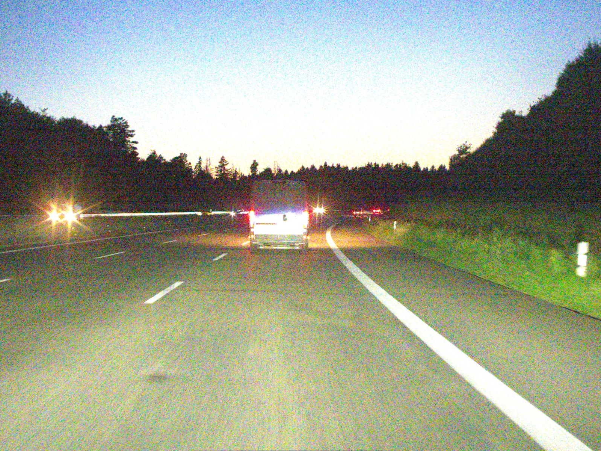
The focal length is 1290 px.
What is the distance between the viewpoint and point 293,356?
13.7m

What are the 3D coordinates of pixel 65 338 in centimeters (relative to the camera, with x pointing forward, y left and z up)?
(1536, 281, -133)

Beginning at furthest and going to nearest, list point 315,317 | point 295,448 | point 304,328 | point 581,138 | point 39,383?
point 581,138 > point 315,317 > point 304,328 > point 39,383 > point 295,448

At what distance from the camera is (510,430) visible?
9247 mm

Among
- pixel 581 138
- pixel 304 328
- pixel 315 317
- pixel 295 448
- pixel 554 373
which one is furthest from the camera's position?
pixel 581 138

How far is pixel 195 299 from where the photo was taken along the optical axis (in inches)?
870

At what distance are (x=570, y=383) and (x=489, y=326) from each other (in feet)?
19.4

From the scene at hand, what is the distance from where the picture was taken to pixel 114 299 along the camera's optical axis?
22.0 m

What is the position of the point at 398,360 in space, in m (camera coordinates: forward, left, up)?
(13.72, -1.05, -1.42)

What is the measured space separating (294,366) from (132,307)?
24.9 ft

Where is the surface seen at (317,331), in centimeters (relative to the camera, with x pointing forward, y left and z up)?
(1675, -22, -137)

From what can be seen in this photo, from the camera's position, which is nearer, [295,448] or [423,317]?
[295,448]

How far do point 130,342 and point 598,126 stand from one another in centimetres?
5704

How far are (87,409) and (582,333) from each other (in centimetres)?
893

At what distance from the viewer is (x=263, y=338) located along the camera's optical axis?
15.8 m

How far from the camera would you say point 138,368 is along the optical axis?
12.6 meters

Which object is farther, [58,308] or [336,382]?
[58,308]

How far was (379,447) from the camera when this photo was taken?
8464 mm

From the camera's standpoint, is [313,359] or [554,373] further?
[313,359]

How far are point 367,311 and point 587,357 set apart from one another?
251 inches

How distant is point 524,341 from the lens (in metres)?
15.8

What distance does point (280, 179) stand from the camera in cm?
4218

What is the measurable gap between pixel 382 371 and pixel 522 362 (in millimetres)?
1841
